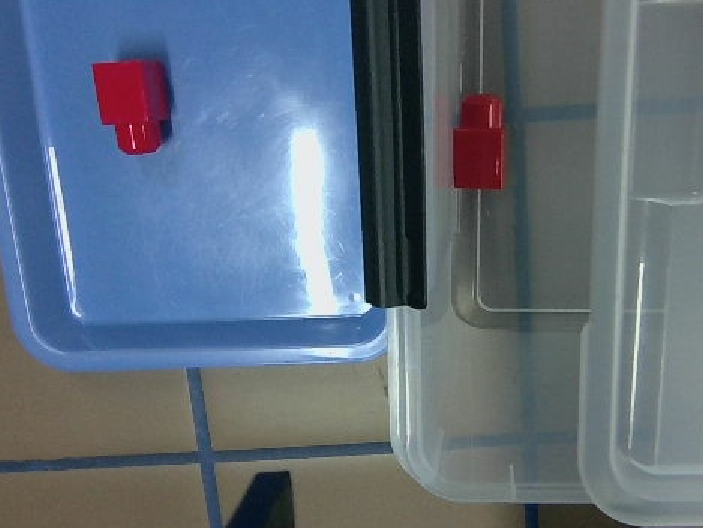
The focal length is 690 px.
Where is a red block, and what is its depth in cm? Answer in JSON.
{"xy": [132, 87], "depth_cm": 42.9}
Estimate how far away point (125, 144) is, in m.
0.442
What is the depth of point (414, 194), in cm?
28.7
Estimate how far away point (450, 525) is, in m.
0.533
